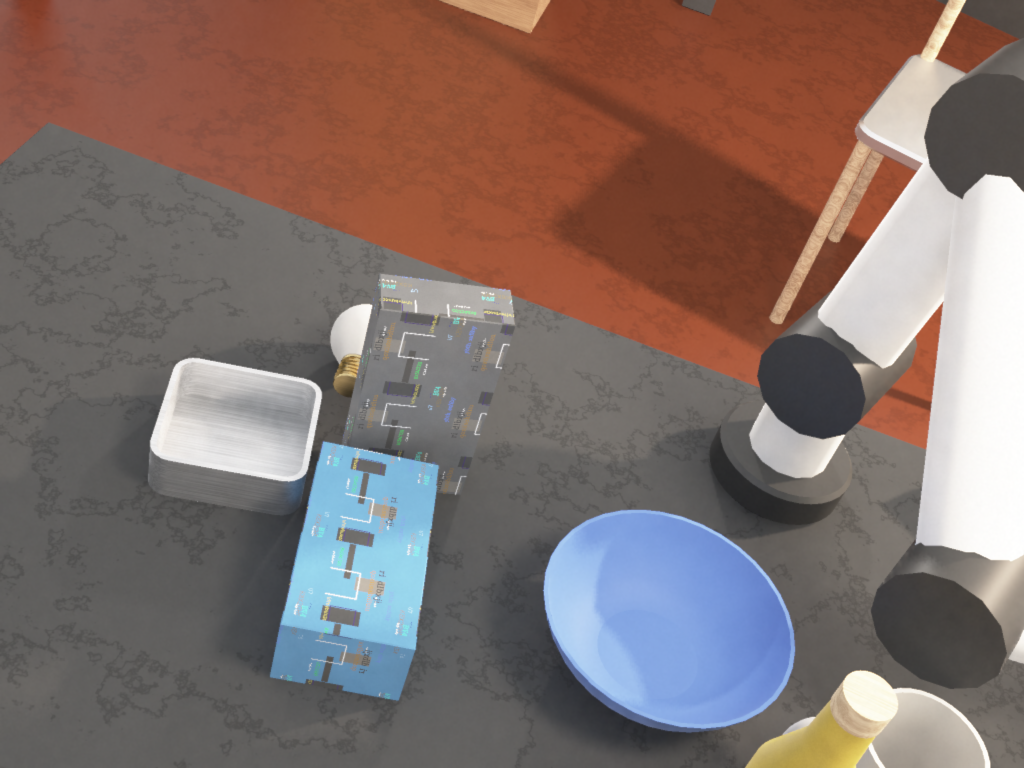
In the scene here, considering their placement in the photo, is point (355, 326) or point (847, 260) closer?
point (355, 326)

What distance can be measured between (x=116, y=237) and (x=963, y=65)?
314.3 cm

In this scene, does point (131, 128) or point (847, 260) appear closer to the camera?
point (131, 128)

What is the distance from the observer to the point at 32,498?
2.989 feet

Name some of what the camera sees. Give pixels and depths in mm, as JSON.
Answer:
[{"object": "tray", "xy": [234, 437], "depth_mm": 993}]

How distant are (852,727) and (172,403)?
56.1cm

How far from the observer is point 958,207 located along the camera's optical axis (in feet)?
2.801

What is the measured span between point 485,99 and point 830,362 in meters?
2.082

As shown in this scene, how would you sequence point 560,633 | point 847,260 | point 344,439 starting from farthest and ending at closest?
point 847,260 → point 344,439 → point 560,633

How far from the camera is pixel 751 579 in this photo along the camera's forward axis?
95.7cm

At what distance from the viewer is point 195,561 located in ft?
2.973

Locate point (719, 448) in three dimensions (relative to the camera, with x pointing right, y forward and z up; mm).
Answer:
(175, 1084, -55)

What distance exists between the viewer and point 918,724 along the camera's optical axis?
2.823ft

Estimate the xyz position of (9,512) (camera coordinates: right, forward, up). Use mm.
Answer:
(-352, 898, -90)

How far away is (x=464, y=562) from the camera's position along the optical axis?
3.161 ft

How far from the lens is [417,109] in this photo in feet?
9.284

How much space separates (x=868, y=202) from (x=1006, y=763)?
2.228 meters

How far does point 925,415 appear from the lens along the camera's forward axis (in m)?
2.486
